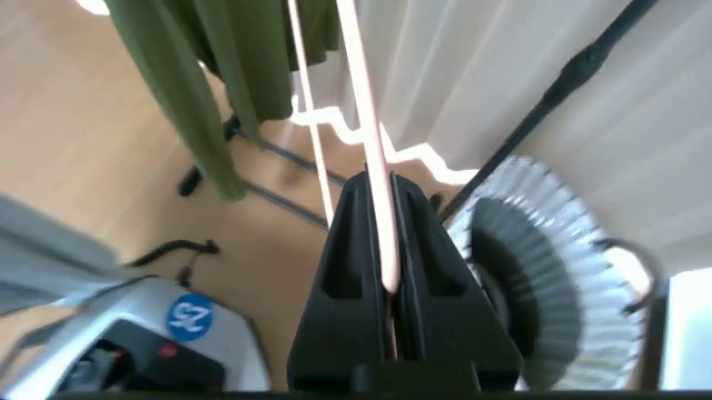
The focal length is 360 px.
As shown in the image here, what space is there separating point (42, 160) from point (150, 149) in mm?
314

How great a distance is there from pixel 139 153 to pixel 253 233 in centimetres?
44.6

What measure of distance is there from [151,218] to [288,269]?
44.0cm

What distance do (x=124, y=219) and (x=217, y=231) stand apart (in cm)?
27.7

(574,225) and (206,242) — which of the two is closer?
(574,225)

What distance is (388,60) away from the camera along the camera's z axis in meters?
0.929

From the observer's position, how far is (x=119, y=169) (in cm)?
110.1

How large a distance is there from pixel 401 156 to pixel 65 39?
1.201 m

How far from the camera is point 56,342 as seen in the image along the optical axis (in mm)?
738

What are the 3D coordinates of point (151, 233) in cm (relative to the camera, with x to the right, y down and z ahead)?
(-59.7, 10.0, 105.9)

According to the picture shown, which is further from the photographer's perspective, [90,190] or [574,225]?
[90,190]

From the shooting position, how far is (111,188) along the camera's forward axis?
42.67 inches

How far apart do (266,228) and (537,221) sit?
2.425 feet

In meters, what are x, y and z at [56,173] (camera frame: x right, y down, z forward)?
(-0.902, -0.080, 1.077)

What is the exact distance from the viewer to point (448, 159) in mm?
1224

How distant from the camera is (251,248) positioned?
107.1 cm

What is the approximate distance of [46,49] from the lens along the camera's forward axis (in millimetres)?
1181

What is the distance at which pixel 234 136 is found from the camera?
1160mm

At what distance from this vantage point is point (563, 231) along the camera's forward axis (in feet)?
2.540

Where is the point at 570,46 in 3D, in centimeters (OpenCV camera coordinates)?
(44.9, -32.0, 73.7)

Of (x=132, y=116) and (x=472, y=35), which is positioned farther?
(x=132, y=116)
